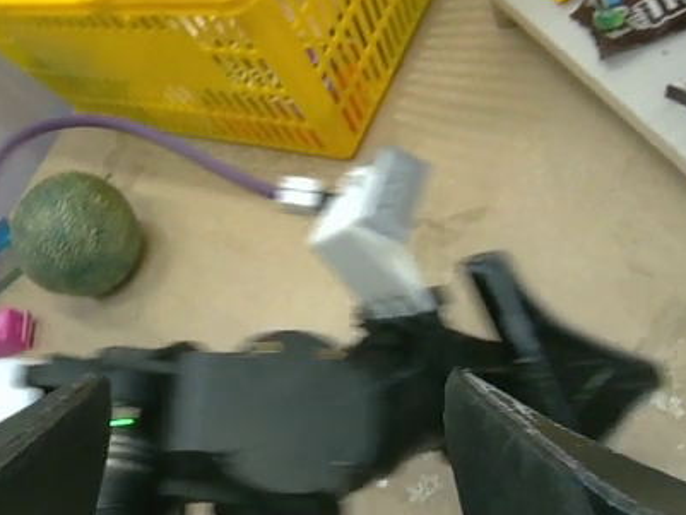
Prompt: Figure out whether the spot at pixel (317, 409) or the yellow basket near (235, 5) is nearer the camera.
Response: the spot at pixel (317, 409)

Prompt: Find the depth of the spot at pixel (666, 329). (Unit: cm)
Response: around 45.9 cm

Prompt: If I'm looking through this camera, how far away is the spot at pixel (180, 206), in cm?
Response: around 69.2 cm

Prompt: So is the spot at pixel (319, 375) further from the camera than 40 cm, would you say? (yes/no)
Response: no

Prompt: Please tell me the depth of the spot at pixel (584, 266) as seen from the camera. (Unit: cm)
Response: around 50.1 cm

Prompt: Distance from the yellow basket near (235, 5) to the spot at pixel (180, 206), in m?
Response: around 0.300 m

